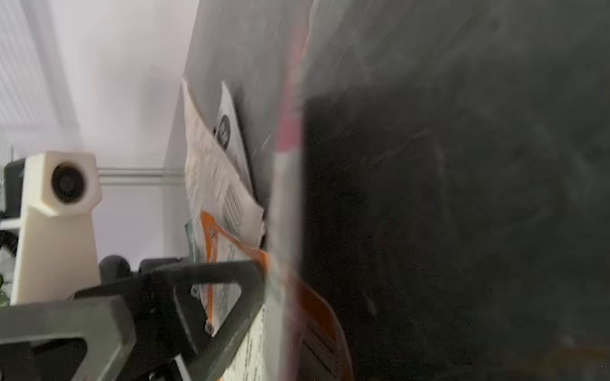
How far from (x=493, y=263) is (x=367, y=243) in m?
0.040

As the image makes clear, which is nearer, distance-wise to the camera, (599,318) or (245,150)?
(599,318)

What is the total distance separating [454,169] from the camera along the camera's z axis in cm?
8.9

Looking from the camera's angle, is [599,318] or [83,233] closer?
[599,318]

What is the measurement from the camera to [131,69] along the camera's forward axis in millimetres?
502

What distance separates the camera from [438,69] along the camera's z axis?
0.093m

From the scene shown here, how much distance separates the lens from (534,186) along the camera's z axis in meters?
0.074

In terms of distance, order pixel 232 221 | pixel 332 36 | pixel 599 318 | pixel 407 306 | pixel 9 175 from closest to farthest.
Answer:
1. pixel 599 318
2. pixel 407 306
3. pixel 332 36
4. pixel 9 175
5. pixel 232 221

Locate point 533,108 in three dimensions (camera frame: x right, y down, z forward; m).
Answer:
(0.036, -0.013, 0.074)

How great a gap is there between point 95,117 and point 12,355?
1.888 ft

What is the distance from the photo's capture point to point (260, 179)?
0.203m

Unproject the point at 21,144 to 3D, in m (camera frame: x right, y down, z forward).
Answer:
(-0.547, -0.083, 0.678)

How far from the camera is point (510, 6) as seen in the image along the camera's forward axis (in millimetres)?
77

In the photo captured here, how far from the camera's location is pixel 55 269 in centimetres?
17.2

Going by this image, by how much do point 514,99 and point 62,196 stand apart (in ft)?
0.590

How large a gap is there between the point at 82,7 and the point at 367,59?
404mm

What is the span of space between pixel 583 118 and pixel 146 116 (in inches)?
25.27

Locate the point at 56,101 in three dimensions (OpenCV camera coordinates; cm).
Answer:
(-38.8, -13.2, 55.9)

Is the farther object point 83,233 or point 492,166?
point 83,233

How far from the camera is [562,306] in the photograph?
0.071 m

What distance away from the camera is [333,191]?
0.443 ft

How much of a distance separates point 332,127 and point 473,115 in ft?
0.184

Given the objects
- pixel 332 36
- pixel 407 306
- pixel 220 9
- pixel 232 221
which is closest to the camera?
pixel 407 306
